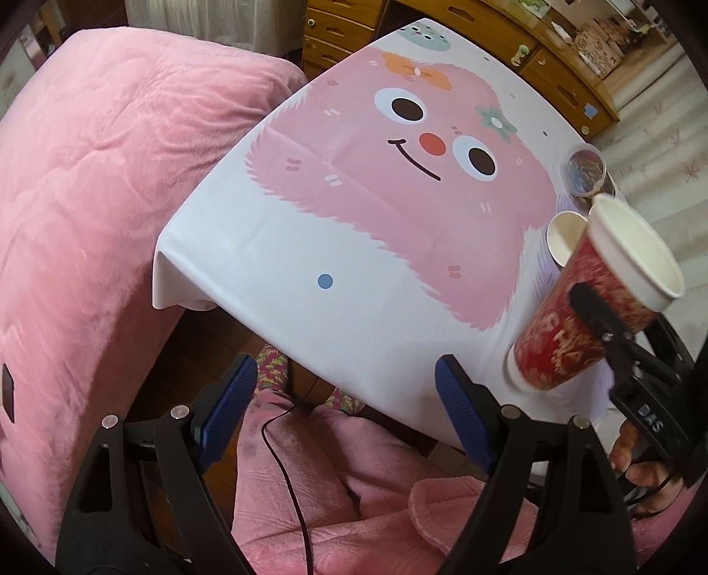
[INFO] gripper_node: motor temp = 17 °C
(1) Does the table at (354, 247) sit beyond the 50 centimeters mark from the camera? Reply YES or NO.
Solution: NO
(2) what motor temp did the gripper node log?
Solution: The gripper node logged a motor temp of 17 °C.
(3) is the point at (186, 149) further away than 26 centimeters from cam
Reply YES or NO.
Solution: YES
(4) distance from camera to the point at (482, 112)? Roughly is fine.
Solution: 33 centimeters
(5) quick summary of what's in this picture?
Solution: A gripper holds a red and white paper cup over a table with a pink cartoon-face tablecloth, next to something covered in pink plush fabric, with a person in pink clothes standing at the table.
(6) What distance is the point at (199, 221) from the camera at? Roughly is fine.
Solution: 23 centimeters
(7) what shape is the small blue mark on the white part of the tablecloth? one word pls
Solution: Circle
